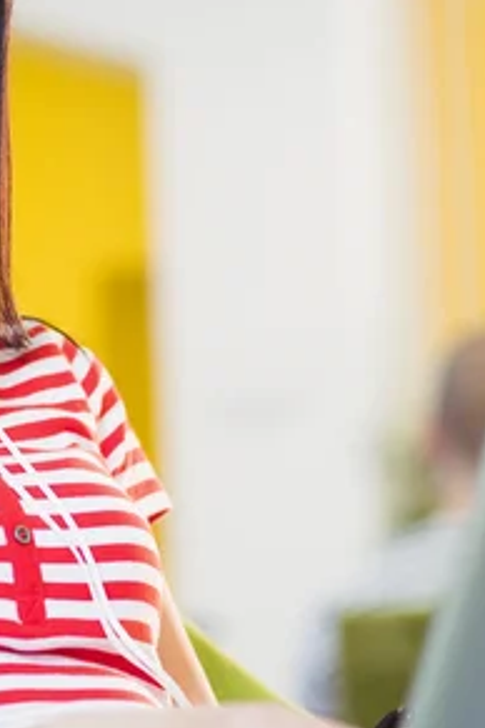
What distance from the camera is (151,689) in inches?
58.0

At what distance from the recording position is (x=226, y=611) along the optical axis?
267 inches

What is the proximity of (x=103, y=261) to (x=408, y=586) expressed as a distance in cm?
563

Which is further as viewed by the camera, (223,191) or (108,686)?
(223,191)

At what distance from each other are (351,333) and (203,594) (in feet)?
3.05

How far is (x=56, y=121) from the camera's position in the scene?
879 cm

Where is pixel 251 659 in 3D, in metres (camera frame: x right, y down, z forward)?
(0.03, 0.91, 6.79)

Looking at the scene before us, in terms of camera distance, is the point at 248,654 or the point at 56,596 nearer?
the point at 56,596

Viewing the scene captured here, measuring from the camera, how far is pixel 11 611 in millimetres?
1395

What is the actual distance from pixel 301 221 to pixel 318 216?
2.4 inches

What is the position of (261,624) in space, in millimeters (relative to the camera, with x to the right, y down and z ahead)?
(57, 797, 6720)

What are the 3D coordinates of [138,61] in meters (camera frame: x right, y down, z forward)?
(-0.33, -0.97, 6.96)

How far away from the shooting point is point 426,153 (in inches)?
281

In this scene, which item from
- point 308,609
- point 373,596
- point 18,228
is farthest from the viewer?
point 18,228

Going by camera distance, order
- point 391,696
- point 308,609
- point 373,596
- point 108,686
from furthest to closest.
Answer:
1. point 308,609
2. point 373,596
3. point 391,696
4. point 108,686

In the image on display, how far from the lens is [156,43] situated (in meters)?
6.95

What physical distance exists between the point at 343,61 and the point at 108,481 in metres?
5.32

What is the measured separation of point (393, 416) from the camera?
667 cm

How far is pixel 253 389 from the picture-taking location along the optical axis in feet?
22.4

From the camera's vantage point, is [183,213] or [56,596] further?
[183,213]

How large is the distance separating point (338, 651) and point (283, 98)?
4279mm

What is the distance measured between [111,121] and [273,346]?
92.3 inches

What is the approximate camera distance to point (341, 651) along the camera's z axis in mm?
2722
